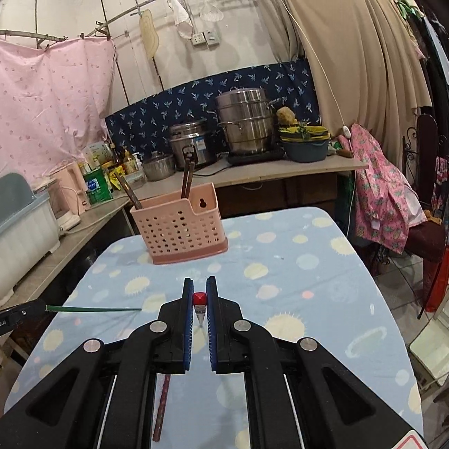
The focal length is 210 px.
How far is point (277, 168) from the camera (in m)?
0.832
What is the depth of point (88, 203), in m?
0.942
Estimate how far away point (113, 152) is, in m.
1.258
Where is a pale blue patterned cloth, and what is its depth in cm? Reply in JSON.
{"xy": [296, 278], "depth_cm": 34.5}
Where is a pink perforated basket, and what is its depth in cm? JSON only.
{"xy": [179, 229], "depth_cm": 45.5}
